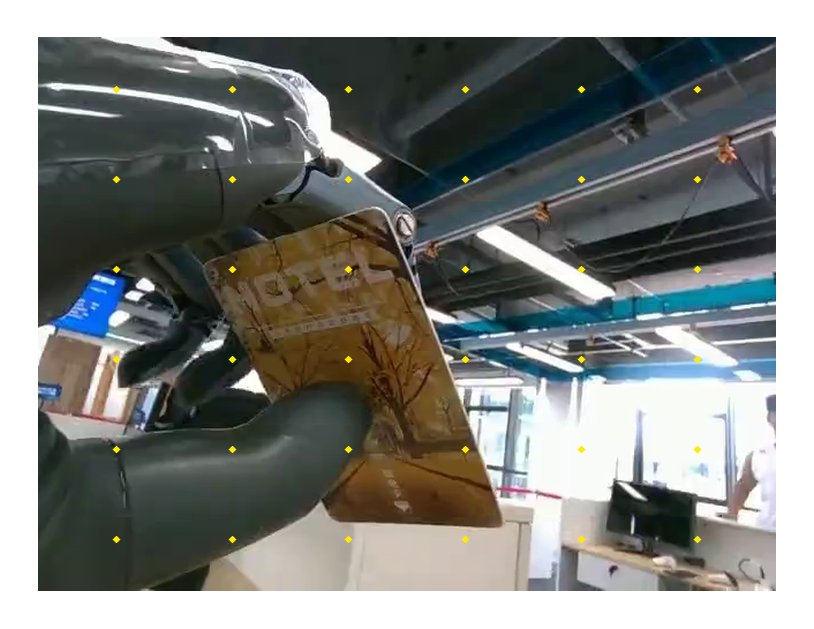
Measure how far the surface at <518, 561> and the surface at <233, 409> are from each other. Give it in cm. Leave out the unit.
67.4
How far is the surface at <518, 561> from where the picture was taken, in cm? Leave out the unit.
49.9
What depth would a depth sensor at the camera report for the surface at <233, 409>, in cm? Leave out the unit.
98.4
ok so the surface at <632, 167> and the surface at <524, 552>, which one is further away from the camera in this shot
surface at <632, 167>
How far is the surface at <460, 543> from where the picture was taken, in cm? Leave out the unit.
46.3
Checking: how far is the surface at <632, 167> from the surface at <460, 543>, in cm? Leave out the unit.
239.6
